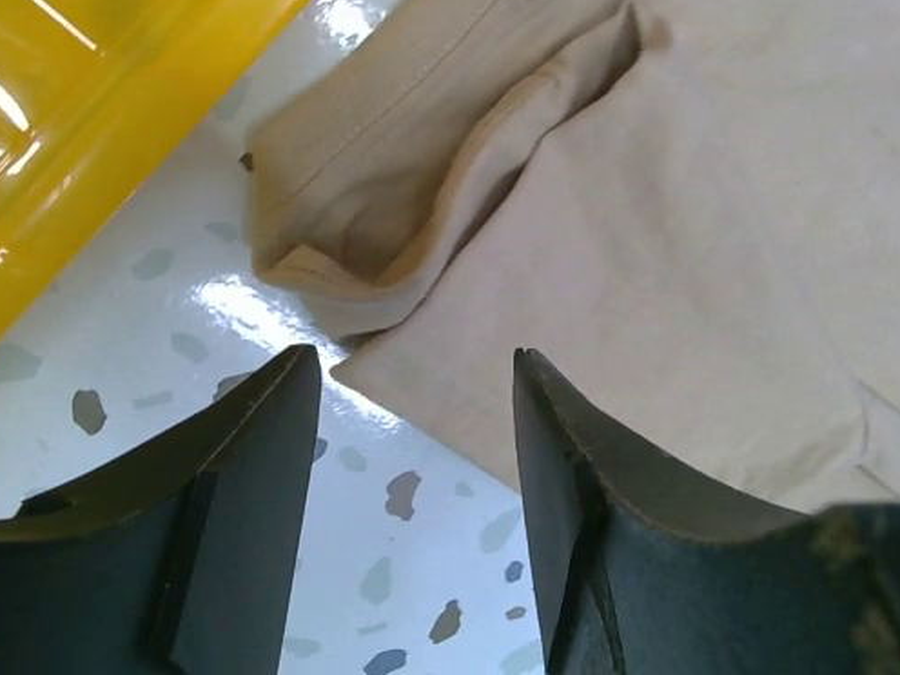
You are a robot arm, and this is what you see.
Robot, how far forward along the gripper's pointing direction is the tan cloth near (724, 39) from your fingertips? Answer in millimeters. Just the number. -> 116
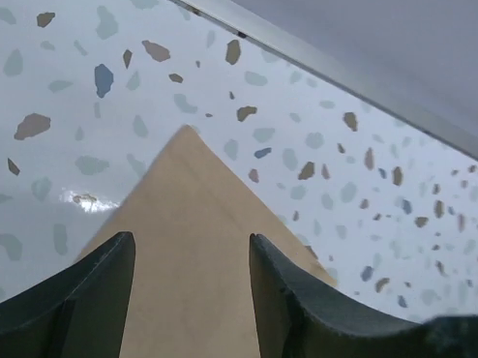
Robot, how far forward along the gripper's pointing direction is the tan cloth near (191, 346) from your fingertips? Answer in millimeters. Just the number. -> 8
